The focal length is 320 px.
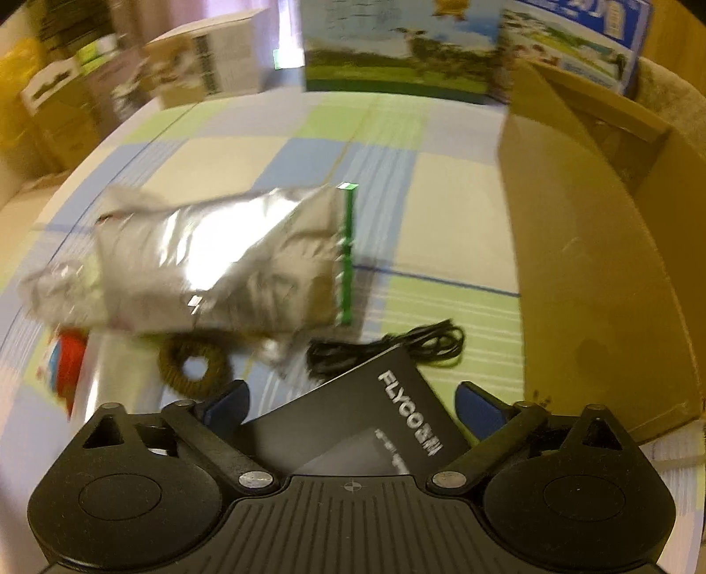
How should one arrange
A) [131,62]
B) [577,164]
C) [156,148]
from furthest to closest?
[131,62] > [156,148] > [577,164]

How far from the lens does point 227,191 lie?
29.0 centimetres

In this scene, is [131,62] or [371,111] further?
[131,62]

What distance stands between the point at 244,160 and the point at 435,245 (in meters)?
0.223

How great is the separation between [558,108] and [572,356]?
0.152m

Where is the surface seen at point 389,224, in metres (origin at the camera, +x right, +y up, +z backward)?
(0.031, 0.066, -0.263)

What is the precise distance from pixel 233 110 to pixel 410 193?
1.001ft

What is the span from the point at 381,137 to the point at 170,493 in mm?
376

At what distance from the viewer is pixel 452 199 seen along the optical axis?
0.282 m

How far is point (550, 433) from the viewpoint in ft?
0.246

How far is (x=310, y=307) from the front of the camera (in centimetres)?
18.3

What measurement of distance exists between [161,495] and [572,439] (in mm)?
91

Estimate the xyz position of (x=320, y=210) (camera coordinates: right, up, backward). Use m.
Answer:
(-0.018, 0.054, -0.180)

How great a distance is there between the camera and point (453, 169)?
12.15 inches

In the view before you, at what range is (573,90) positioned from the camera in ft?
0.734

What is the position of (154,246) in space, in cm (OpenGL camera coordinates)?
(-11.7, 3.5, -17.0)

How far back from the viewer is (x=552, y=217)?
17.3cm

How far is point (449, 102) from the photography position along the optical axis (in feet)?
1.332

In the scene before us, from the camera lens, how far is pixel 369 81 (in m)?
0.396

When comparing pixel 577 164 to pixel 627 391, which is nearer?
pixel 627 391

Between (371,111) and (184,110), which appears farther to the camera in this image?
(184,110)

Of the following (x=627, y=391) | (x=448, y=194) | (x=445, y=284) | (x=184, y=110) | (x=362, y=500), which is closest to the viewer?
(x=362, y=500)

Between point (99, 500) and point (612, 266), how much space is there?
0.177 metres
